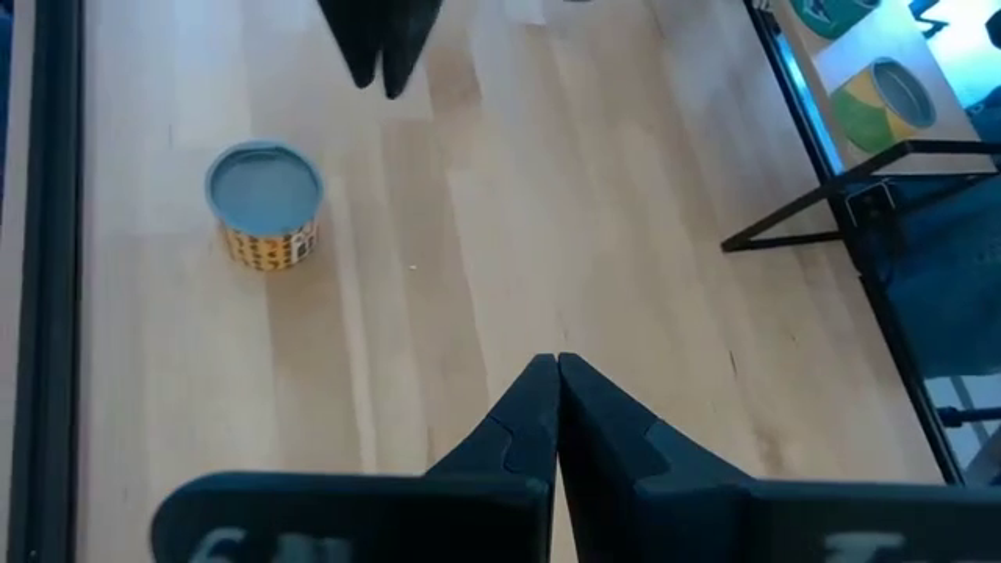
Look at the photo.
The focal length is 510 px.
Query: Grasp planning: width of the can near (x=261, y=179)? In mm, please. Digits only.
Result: 64
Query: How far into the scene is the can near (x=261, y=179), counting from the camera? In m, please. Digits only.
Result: 0.310
